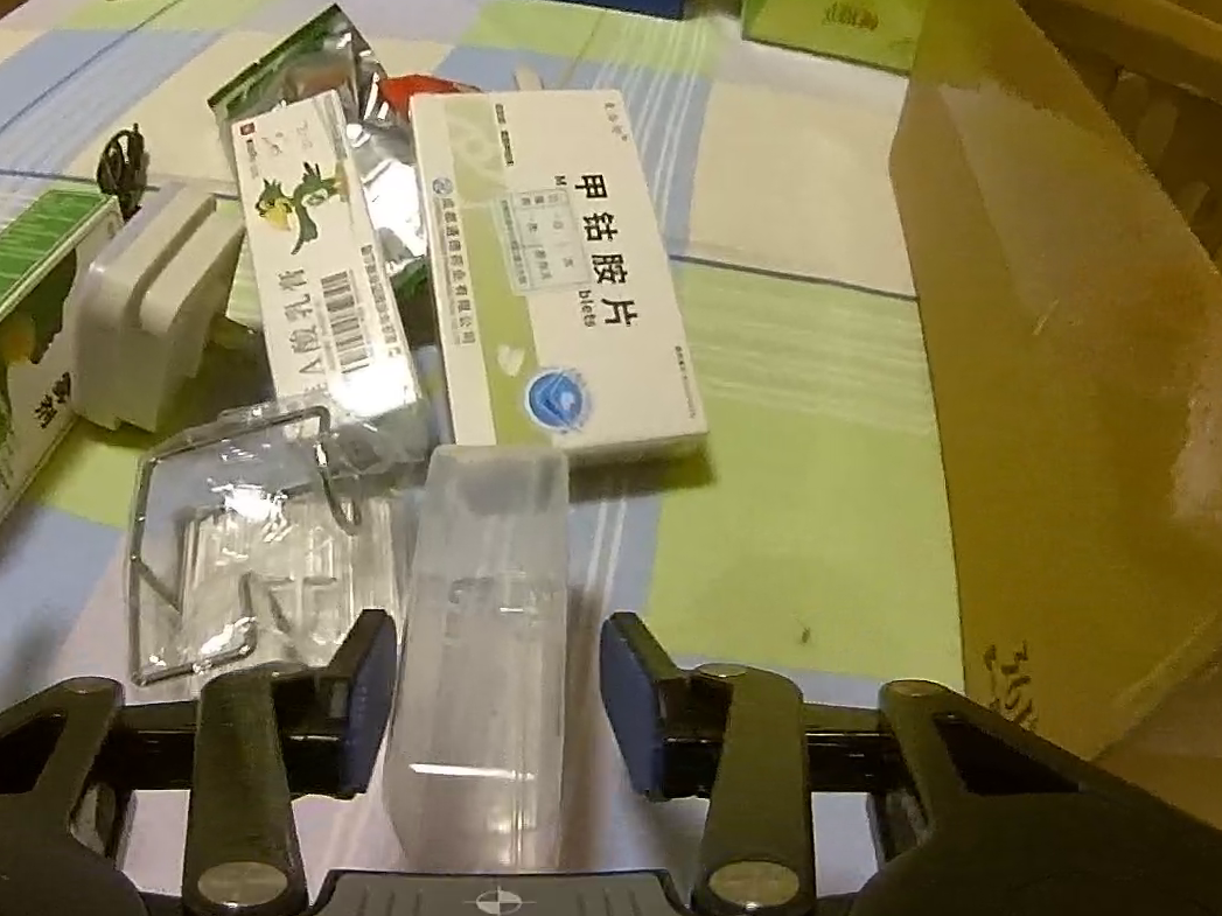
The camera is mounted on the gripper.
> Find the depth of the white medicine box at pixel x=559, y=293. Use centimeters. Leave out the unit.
24.9
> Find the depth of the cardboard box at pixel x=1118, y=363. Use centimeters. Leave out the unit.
15.0
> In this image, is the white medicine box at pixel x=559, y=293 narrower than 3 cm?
no
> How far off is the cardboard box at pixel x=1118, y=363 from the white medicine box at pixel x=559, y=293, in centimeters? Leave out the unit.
15.2
